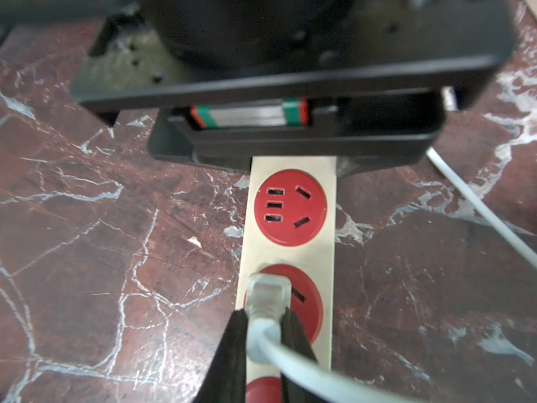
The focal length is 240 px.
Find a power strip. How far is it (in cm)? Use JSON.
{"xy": [312, 257], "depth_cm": 11.3}
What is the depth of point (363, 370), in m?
0.131
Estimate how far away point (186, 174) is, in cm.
16.6
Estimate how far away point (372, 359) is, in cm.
13.2
